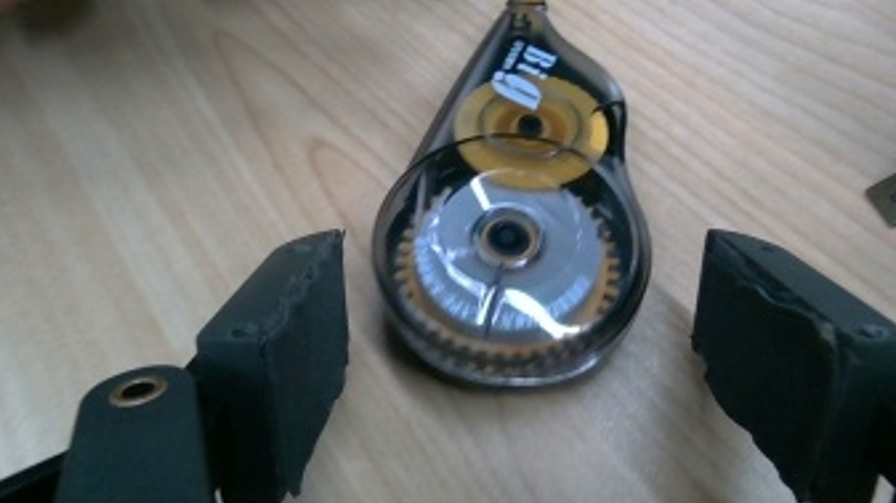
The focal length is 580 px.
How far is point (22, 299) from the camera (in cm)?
11.4
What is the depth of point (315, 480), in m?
0.095
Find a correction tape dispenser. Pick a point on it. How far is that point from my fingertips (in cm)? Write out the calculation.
Where the fingertips would meet: at (520, 267), depth ≈ 11.2 cm
Correction tape dispenser: at (511, 251), depth ≈ 10.0 cm
Ahead = object depth − fingertip depth = 10.0 − 11.2 = -1.2 cm
Right of the fingertips ≈ -0.2 cm
Down from the fingertips ≈ -0.3 cm
Total distance = √(ahead² + right² + down²) = √((-1.2)² + (-0.2)² + (-0.3)²) = 1.3 cm
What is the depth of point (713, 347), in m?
0.089
